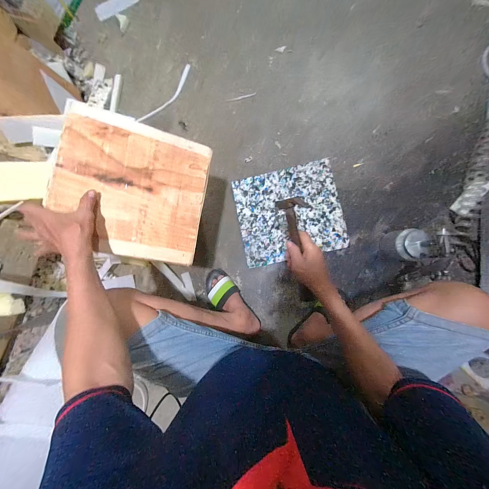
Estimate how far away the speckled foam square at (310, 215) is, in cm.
75.0
